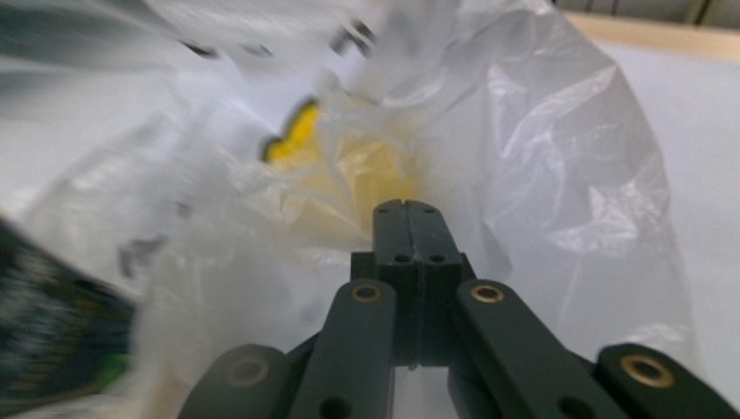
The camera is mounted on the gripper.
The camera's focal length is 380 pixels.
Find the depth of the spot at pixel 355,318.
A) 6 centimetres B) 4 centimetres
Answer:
A
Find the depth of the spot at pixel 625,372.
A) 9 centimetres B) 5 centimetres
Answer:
B
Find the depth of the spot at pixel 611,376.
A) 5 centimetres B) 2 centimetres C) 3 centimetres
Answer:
A
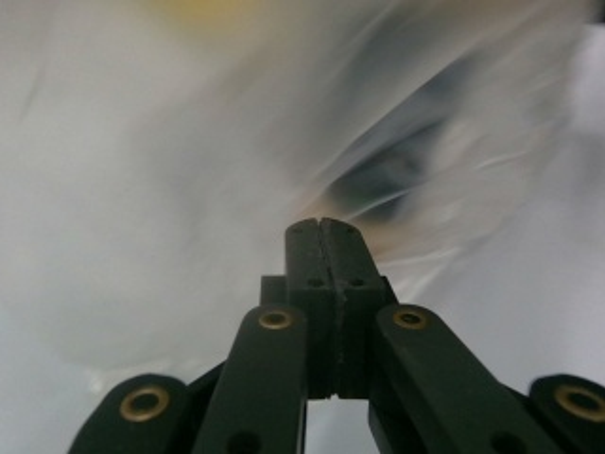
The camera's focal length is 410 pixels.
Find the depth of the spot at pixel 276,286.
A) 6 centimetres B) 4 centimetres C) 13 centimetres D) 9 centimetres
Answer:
D
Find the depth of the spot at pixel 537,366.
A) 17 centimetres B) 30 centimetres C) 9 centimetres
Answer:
A
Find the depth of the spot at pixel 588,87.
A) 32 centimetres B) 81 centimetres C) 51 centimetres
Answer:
A
